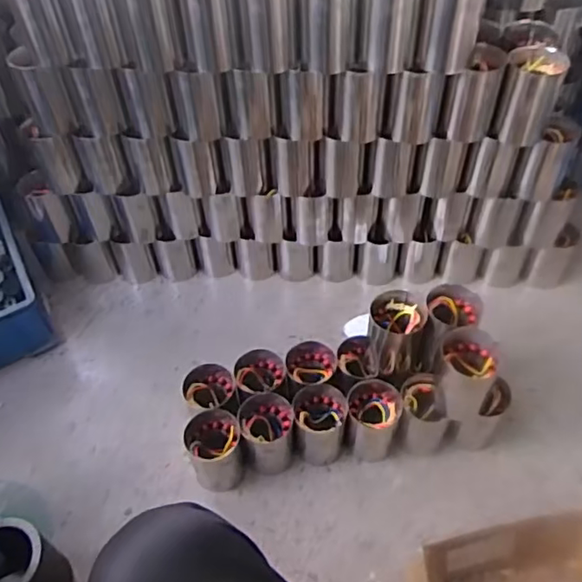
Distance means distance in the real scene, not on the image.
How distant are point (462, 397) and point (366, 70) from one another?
53.4 centimetres

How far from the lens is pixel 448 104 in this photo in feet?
3.077

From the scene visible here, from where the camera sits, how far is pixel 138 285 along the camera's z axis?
1.286 meters

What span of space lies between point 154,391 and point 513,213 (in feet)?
2.539

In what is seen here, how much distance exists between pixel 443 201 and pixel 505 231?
0.153 meters

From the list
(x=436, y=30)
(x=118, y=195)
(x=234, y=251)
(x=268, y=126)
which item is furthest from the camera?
(x=234, y=251)

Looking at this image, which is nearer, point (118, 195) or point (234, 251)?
point (118, 195)

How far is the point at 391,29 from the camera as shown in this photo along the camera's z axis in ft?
2.776

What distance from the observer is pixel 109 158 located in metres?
1.062

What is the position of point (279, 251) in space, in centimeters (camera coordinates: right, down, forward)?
(-2.5, -8.5, 123.2)

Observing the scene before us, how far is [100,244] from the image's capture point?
1.221 m

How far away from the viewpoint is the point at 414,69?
0.890m

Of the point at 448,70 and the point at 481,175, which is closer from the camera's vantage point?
the point at 448,70

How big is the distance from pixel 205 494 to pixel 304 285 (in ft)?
1.708

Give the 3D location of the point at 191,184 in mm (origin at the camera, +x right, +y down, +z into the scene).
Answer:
(-188, -203, 1085)

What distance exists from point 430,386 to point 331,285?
1.260 feet

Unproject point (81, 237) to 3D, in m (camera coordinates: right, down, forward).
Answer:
(-0.442, -0.112, 1.206)

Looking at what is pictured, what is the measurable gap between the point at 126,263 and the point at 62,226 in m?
0.154

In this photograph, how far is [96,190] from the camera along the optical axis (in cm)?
111.5

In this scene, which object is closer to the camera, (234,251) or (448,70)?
(448,70)

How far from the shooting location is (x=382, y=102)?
937 millimetres

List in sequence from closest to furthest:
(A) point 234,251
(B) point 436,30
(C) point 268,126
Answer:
(B) point 436,30
(C) point 268,126
(A) point 234,251

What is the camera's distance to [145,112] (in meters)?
0.990
